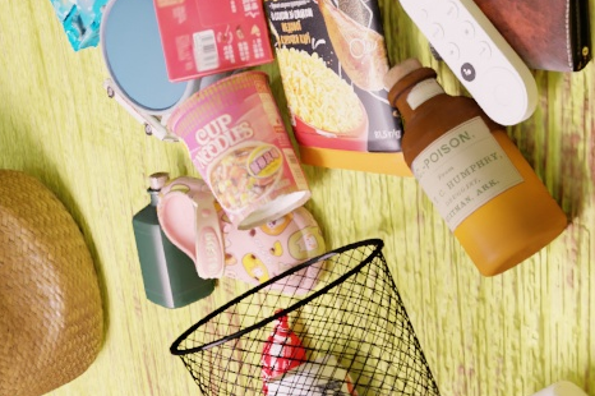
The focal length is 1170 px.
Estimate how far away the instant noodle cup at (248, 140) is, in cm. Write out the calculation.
Edge pixels: (211, 85), (266, 223)
True size: about 12.5 cm
Apparent size = sqrt((266 - 211)^2 + (223 - 85)^2) = 149 px
Depth = focal length * true size / apparent size = 1170 * 12.5 / 149 = 98.2 cm
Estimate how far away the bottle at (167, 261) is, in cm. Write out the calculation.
Edge pixels: (151, 175), (206, 297)
True size: about 13.4 cm
Apparent size = sqrt((206 - 151)^2 + (297 - 175)^2) = 134 px
Depth = focal length * true size / apparent size = 1170 * 13.4 / 134 = 117.0 cm
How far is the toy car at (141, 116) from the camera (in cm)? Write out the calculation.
Edge pixels: (105, 79), (177, 139)
True size: about 9.4 cm
Apparent size = sqrt((177 - 105)^2 + (139 - 79)^2) = 94 px
Depth = focal length * true size / apparent size = 1170 * 9.4 / 94 = 117.0 cm
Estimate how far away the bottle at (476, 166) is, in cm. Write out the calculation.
Edge pixels: (396, 64), (532, 256)
True size: about 16.0 cm
Apparent size = sqrt((532 - 396)^2 + (256 - 64)^2) = 235 px
Depth = focal length * true size / apparent size = 1170 * 16.0 / 235 = 79.7 cm
